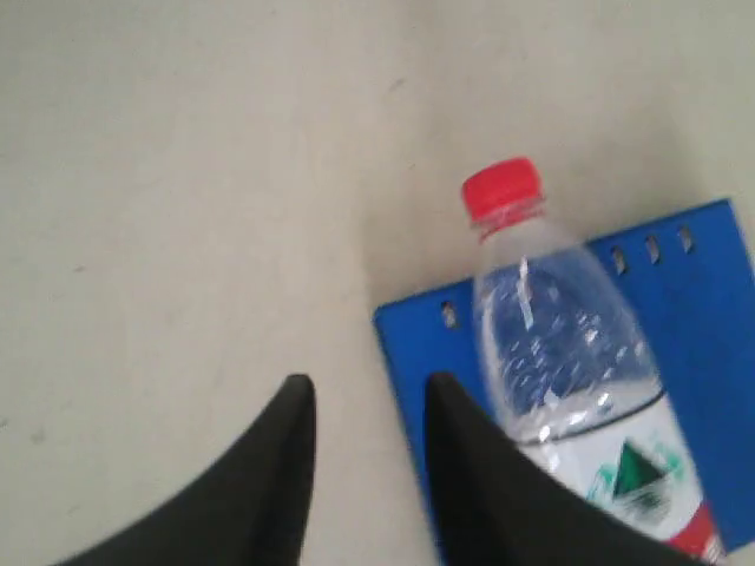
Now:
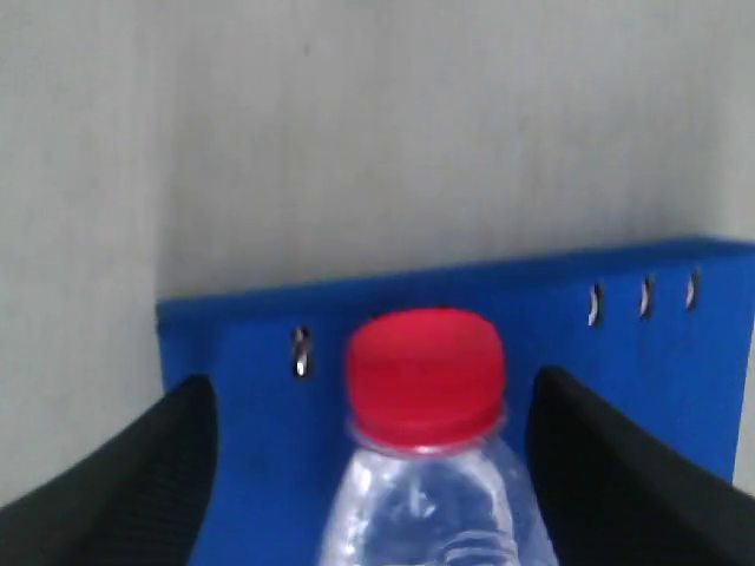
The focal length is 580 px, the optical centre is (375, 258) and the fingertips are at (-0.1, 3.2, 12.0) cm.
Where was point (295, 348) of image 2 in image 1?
[444, 314]
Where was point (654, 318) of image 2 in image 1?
[664, 263]
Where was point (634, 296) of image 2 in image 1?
[643, 251]
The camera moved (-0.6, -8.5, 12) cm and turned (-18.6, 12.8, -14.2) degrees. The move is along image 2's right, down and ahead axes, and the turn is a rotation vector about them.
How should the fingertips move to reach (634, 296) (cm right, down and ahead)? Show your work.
Match in image 1: (643, 251)
Lens distortion: small
With the camera's turn undone = (643, 251) rotated by (18.6, -12.8, 14.2) degrees = (523, 114)
Parallax in y = 114 − 296 = -182 px
Pixels from centre = 114 − 258 = -144 px
Depth = (focal length × move down − pixels from centre × move ahead) ÷ parallax = (580 × (-8.5) − (-144) × 12) ÷ (-182) = (-4930 − (-1728)) ÷ (-182) = -3202 ÷ (-182) = 17.6 cm
Right of the camera = (x − centre x) × depth ÷ focal length = (634 − 375) × 17.6 ÷ 580 = 7.9 cm
Down from the camera = (y − centre y) × depth ÷ focal length = (296 − 258) × 17.6 ÷ 580 = 1.2 cm
From the fingertips = (right, down, depth) − fingertips = (7.9, 1.2, 17.6) − (-0.1, 3.2, 12.0) = (8.0, -2.0, 5.6) cm
Would closing now pinch that exact spot? no
